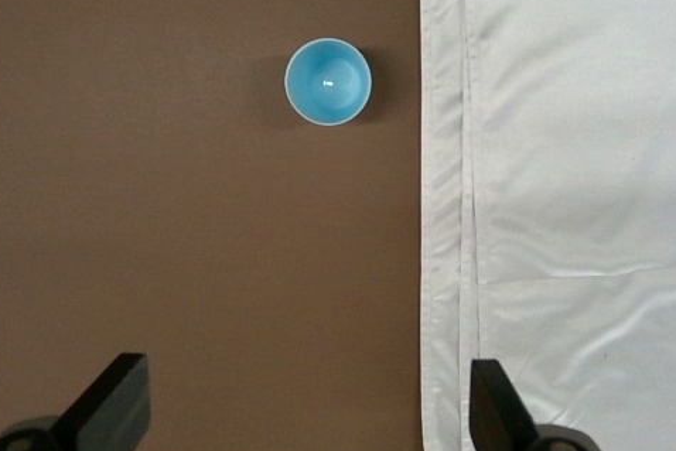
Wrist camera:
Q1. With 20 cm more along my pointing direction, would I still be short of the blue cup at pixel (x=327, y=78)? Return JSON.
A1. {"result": true}

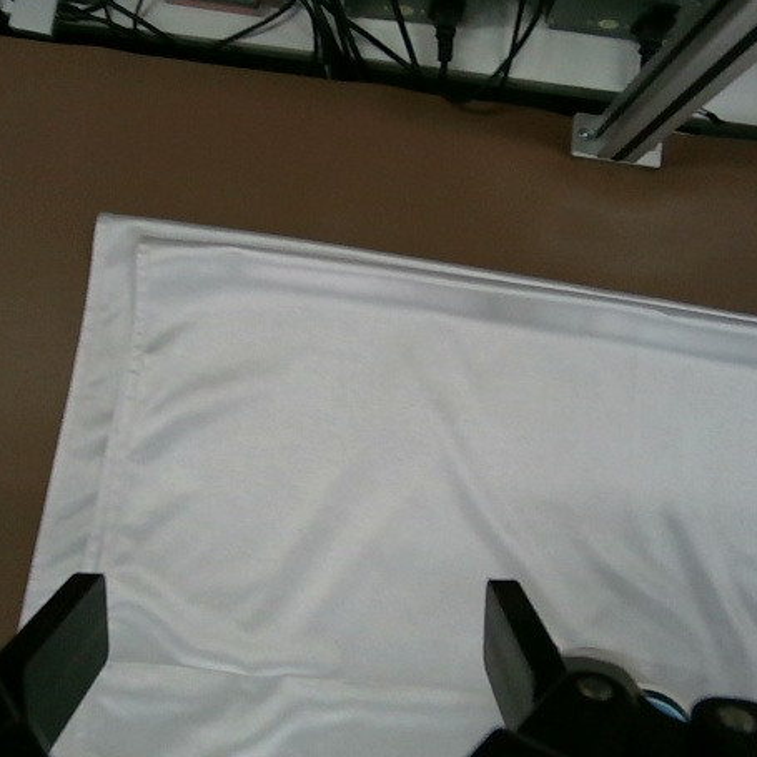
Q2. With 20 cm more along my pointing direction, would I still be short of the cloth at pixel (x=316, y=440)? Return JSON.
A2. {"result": true}

